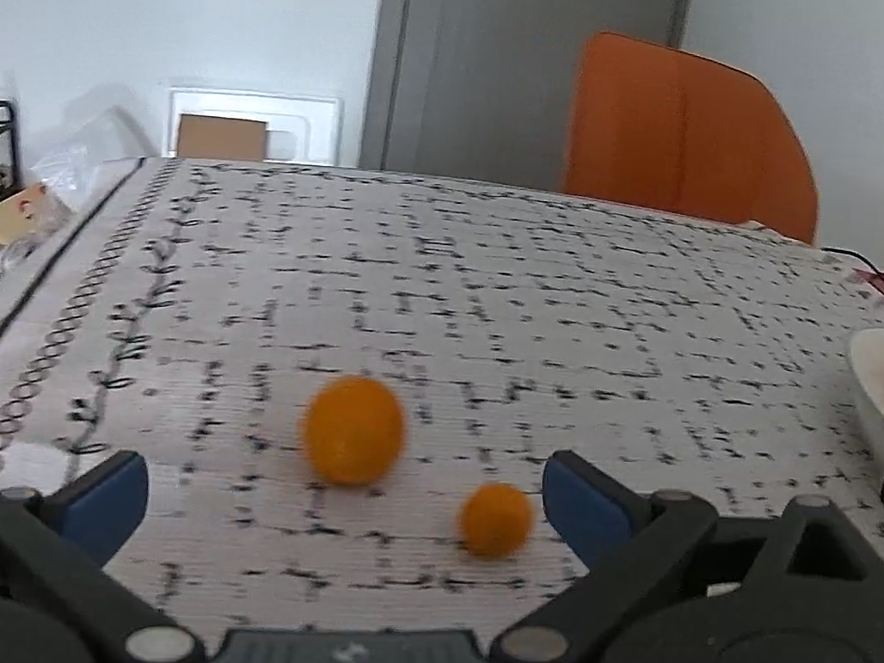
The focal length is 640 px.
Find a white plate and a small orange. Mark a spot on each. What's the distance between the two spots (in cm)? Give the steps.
White plate: pixel (878, 354), depth ≈ 30.7 cm
Small orange: pixel (352, 424), depth ≈ 21.3 cm
Gap across the image ≈ 33.8 cm
Depth gap = 30.7 − 21.3 = 9.4 cm
Distance = √(gap across the image² + depth gap²) = √(33.8² + 9.4²) = 35.1 cm
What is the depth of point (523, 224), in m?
0.47
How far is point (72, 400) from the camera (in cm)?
23.9
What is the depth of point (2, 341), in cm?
26.5
